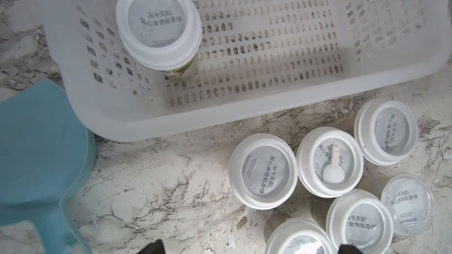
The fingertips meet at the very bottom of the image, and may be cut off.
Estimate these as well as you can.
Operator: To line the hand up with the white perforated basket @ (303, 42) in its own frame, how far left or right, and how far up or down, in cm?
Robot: The sideways and vertical offset from the gripper's axis to the white perforated basket @ (303, 42) is 7.7 centimetres to the right and 9.5 centimetres up.
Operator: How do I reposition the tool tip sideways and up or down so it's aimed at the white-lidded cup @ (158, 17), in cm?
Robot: Go 7.9 centimetres to the left and 11.0 centimetres up.
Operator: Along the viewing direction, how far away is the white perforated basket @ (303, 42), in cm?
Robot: The depth is 26.8 centimetres.
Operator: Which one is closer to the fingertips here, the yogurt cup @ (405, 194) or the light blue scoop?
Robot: Looks like the yogurt cup.
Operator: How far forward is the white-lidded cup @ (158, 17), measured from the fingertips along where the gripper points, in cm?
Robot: Estimated 12.7 centimetres.
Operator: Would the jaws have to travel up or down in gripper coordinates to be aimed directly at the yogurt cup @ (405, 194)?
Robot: In gripper coordinates, the vertical direction toward the yogurt cup @ (405, 194) is down.
